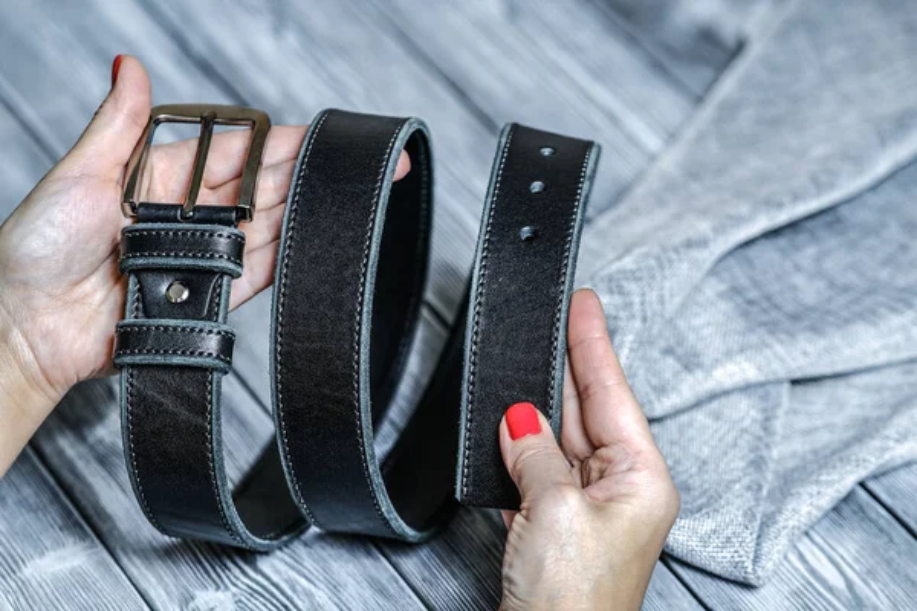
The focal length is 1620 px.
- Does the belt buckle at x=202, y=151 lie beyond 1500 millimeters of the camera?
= Nope
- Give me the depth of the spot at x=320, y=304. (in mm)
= 604
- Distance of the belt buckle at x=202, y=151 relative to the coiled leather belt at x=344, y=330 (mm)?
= 99
